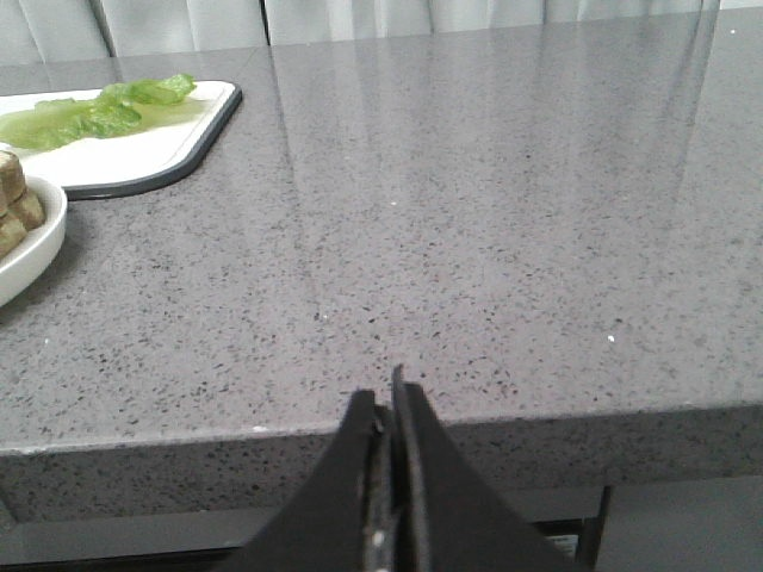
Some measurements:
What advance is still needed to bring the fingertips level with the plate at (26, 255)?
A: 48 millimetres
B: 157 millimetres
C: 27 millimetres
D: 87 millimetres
B
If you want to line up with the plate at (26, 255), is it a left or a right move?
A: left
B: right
A
